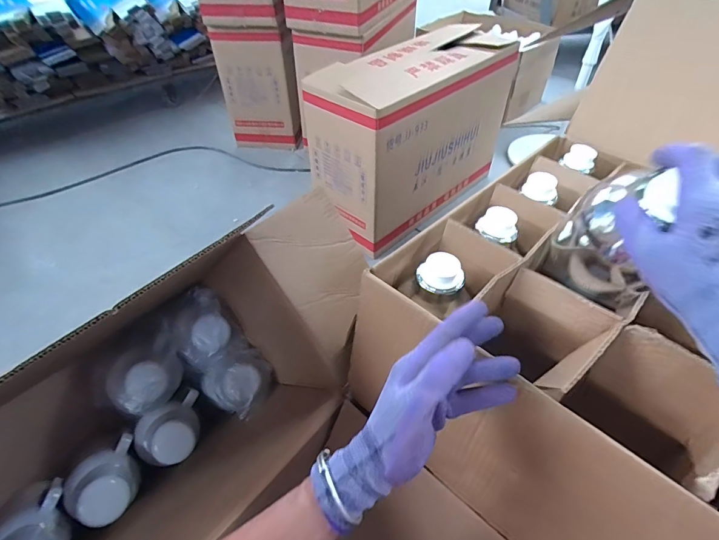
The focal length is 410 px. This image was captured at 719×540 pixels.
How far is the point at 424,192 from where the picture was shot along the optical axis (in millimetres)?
1458

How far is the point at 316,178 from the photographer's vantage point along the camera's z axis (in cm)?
142.7

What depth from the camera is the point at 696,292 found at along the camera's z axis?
0.27 m

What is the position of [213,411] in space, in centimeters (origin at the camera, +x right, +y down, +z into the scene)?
(-31.4, 30.2, 87.9)

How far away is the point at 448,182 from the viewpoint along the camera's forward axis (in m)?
1.54

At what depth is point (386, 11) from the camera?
5.778 feet

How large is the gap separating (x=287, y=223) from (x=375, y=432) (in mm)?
394

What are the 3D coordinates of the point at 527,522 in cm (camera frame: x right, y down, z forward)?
(18.2, 27.2, 44.3)

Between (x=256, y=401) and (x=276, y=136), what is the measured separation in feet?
4.80

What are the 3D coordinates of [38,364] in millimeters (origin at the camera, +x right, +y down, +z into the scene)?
(-610, 179, 779)

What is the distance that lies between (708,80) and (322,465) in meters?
0.75

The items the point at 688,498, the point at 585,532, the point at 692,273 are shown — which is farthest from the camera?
the point at 585,532

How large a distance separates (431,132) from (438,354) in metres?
1.11

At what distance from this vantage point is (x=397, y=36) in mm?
2006

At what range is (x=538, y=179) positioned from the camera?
0.58 meters

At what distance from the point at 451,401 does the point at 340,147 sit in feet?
3.34

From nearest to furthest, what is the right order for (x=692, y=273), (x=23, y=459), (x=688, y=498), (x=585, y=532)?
1. (x=692, y=273)
2. (x=688, y=498)
3. (x=585, y=532)
4. (x=23, y=459)

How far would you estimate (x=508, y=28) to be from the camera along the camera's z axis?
2424 mm

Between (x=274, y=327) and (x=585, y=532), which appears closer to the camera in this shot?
(x=585, y=532)

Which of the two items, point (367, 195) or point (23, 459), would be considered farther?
point (367, 195)

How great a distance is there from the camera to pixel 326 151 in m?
1.31

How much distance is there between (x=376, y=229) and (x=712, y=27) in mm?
915

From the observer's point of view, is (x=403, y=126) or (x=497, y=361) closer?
(x=497, y=361)
